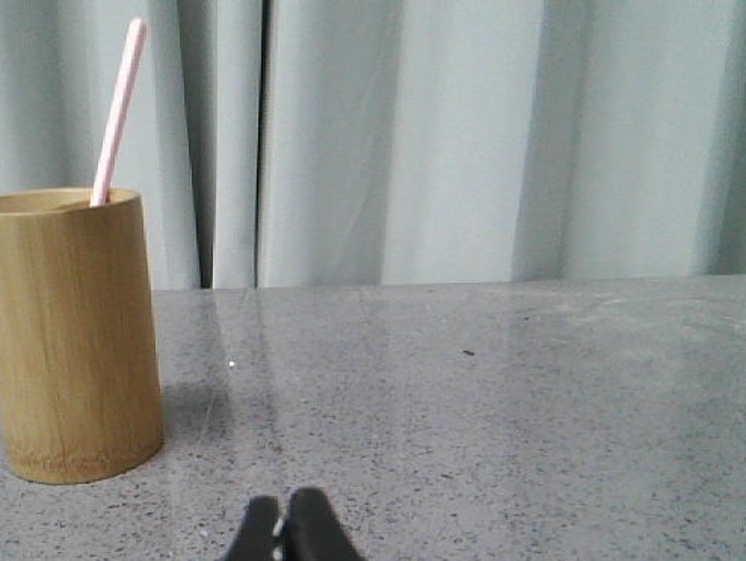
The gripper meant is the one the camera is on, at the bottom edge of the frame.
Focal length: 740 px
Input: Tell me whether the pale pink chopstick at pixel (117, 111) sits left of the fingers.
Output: Yes.
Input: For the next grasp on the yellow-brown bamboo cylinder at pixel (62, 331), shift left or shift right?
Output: Pretty sure it's left.
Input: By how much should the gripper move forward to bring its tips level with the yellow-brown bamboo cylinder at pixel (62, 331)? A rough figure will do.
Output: 21 centimetres more.
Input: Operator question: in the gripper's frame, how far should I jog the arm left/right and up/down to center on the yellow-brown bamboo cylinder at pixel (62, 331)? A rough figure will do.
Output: Move the gripper 10 centimetres left and 4 centimetres down.
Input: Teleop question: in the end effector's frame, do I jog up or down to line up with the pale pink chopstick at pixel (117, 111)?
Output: In the end effector's frame, the vertical direction toward the pale pink chopstick at pixel (117, 111) is up.
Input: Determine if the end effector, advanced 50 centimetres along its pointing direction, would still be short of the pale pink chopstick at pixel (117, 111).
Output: No.
